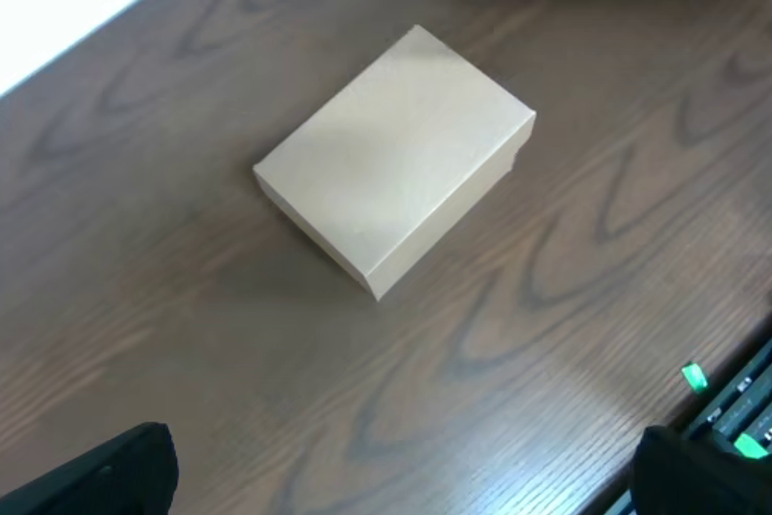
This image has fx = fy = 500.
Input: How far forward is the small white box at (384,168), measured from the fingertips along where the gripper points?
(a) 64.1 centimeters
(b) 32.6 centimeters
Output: b
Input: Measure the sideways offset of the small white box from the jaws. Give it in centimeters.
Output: Left: 1.3 centimeters.
